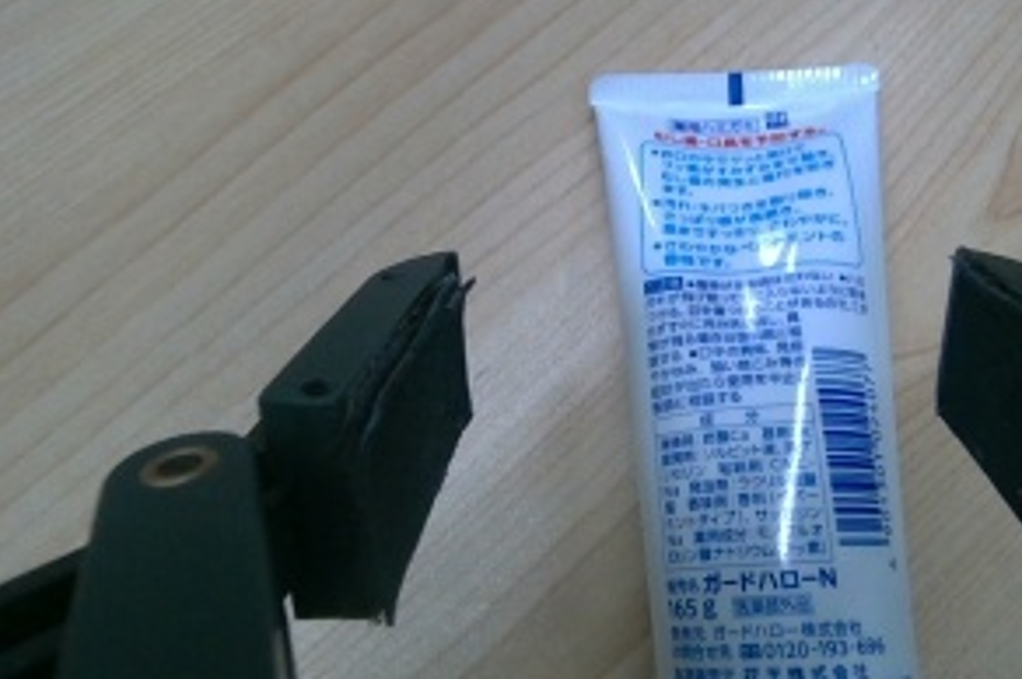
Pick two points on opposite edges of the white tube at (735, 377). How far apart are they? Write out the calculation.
True size ≈ 5.0 cm
Edge pixels: (633, 385), (892, 367)
Size in the image = sqrt((892 - 633)^2 + (385 - 367)^2) = 260 px
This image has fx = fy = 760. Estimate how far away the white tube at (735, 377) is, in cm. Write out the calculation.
Depth = focal length * true size / size in the image = 760 * 5.0 / 260 = 14.6 cm
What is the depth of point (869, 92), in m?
0.162
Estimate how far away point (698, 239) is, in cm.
15.4
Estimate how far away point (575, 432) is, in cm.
15.2
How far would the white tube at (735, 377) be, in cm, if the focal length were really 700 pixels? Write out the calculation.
Depth = focal length * true size / size in the image = 700 * 5.0 / 260 = 13.5 cm
